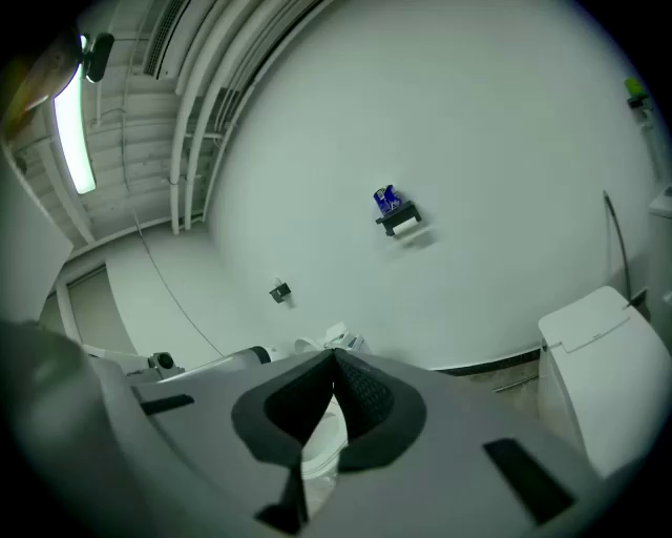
- closer one (the surface at (x=454, y=278), the surface at (x=301, y=321)): the surface at (x=454, y=278)
- the surface at (x=322, y=165) distance from lens: 0.782 meters
- depth at the surface at (x=303, y=225): 1.004 meters
- viewer distance to the surface at (x=321, y=295): 1.153 meters
- distant one of the surface at (x=352, y=128), the surface at (x=267, y=137): the surface at (x=267, y=137)
